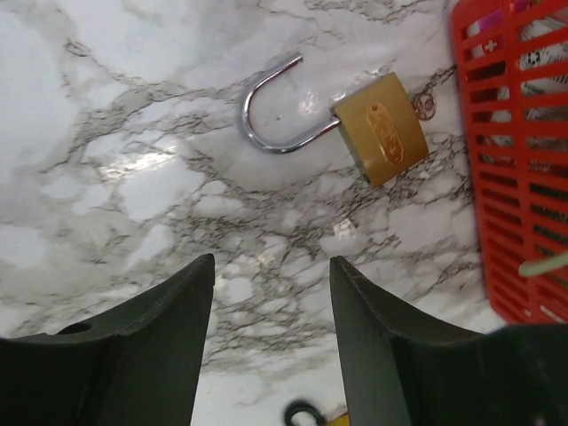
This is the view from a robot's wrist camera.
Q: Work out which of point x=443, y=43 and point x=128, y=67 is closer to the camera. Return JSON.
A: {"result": "point x=128, y=67"}
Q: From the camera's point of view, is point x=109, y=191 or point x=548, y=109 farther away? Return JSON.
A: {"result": "point x=109, y=191"}
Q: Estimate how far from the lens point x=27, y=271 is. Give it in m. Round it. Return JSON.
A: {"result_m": 0.24}
